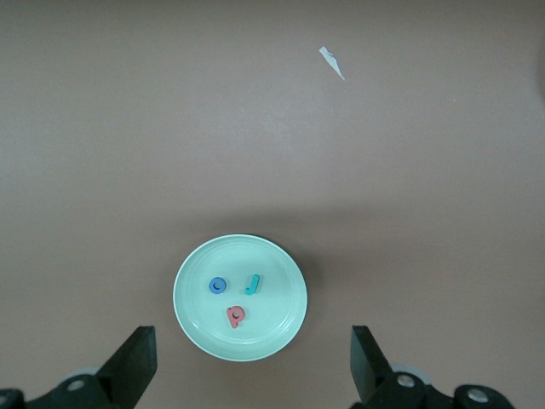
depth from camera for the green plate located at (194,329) 501 millimetres
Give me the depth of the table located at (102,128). 481 millimetres
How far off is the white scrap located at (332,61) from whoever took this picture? 461 millimetres
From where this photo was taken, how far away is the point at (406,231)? 492 millimetres
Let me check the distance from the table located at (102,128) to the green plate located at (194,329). 329 millimetres
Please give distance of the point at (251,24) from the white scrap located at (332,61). 124 millimetres
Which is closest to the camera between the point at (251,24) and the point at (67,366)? the point at (251,24)
